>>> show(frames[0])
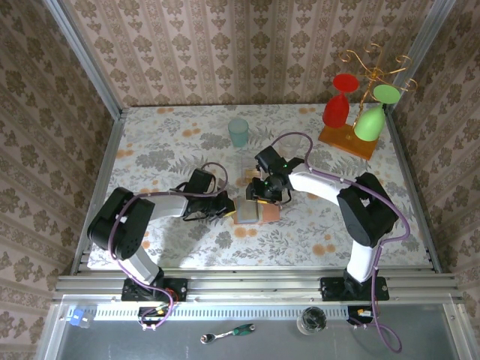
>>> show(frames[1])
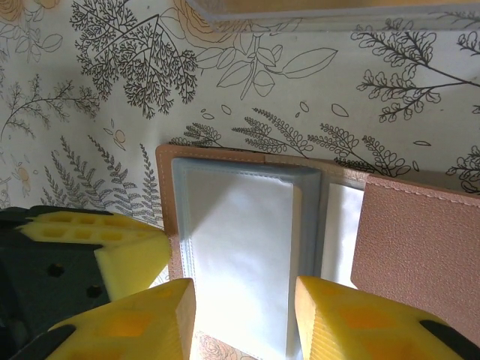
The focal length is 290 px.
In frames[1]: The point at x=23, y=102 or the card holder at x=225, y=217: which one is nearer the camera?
card holder at x=225, y=217
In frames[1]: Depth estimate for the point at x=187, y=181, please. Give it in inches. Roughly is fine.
5
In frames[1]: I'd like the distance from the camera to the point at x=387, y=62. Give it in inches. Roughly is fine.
4
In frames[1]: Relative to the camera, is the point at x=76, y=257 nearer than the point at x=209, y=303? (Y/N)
Y
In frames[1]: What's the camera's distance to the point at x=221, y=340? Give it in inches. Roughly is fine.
6
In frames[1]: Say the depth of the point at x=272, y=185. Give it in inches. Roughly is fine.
4
